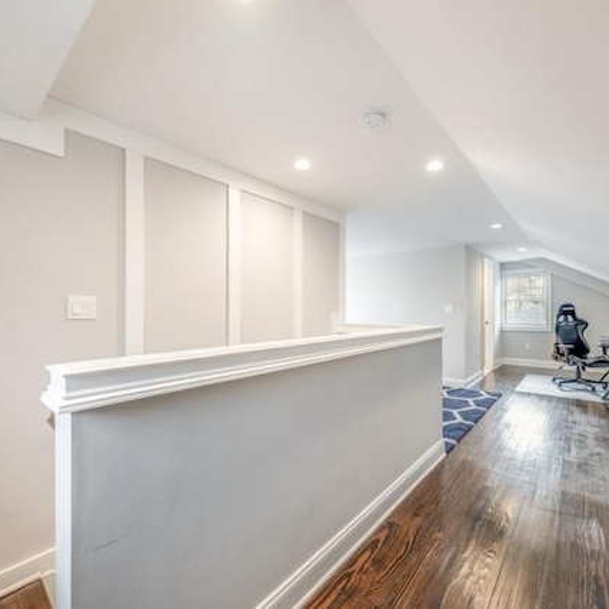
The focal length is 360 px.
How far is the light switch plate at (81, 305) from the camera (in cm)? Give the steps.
Opposite edges: (66, 307), (96, 307)
Physical span ≈ 15.3 cm
Span in the image = 96 − 66 = 30 px
Distance from the camera = focal length × physical span / span in the image = 360 × 15.3 / 30 = 183.6 cm
